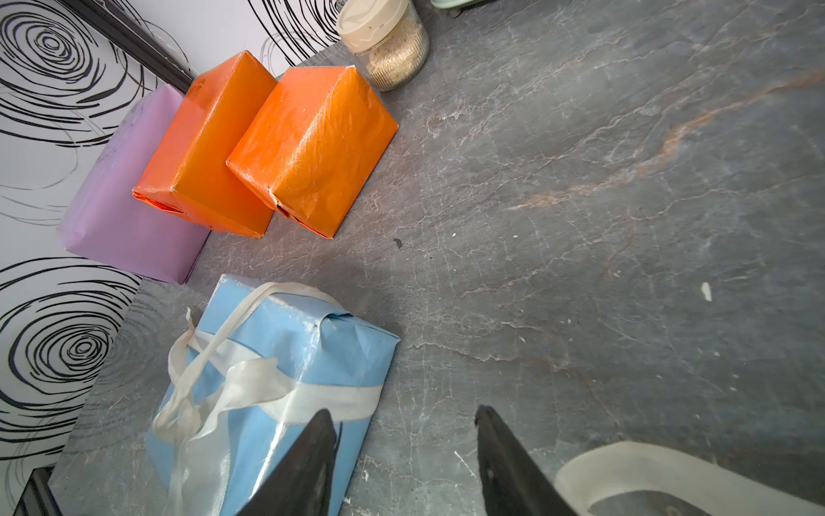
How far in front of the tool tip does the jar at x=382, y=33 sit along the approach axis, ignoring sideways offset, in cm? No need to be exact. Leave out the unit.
28
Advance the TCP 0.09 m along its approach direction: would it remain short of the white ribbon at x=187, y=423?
no
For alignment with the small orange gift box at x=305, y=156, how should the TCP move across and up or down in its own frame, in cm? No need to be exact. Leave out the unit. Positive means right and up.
(-9, 5)
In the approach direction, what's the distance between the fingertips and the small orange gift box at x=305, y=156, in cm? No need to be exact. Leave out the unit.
20
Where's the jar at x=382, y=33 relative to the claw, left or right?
left
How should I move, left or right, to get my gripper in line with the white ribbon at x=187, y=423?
left
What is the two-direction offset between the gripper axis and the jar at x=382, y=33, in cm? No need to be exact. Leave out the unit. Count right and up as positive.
(-2, 14)
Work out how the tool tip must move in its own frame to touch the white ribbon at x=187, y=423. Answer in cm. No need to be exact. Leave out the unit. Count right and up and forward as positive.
(-13, -7, 5)
